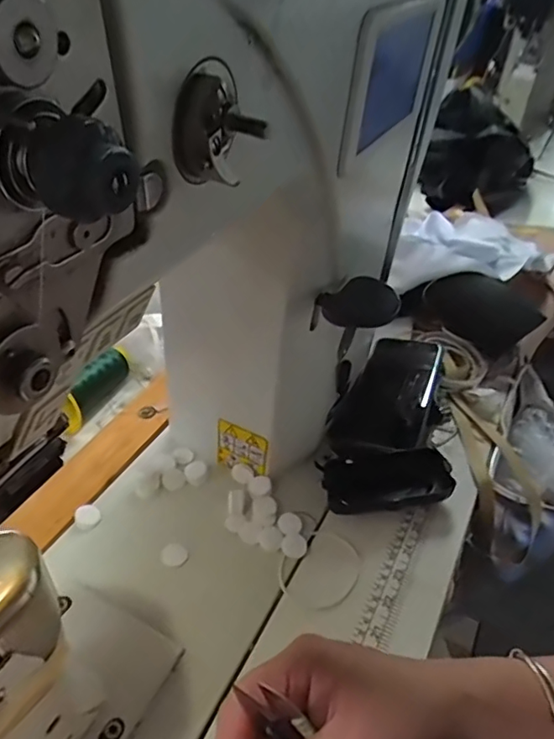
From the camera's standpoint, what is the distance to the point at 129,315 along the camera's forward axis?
0.22m

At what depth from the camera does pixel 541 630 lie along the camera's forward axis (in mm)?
1254

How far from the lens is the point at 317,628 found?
40.7cm

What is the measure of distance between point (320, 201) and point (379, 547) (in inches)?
11.37

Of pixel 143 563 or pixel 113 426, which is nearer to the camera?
pixel 143 563

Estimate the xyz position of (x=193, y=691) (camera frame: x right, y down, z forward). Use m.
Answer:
(-0.056, 0.218, 0.377)

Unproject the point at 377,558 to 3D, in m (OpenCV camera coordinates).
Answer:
(0.082, 0.153, 0.454)

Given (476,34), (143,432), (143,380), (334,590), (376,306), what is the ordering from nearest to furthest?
1. (376,306)
2. (334,590)
3. (143,432)
4. (143,380)
5. (476,34)

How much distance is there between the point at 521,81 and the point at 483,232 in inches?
24.23

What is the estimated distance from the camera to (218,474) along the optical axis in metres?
0.51

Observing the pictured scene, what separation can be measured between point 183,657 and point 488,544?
318 mm

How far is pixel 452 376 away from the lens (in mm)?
602

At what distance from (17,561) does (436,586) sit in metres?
0.31

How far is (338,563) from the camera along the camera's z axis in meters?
0.45

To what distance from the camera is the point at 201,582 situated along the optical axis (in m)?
0.43

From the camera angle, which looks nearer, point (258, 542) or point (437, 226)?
point (258, 542)

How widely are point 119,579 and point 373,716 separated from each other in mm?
235

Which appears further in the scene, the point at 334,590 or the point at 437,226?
the point at 437,226

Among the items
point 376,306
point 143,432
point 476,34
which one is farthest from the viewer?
point 476,34

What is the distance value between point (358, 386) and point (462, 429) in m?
0.20

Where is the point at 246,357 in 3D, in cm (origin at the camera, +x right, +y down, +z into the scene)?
(-2.3, -0.9, 42.3)

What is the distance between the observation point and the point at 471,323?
2.194ft

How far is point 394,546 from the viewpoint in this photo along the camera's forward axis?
1.519 feet
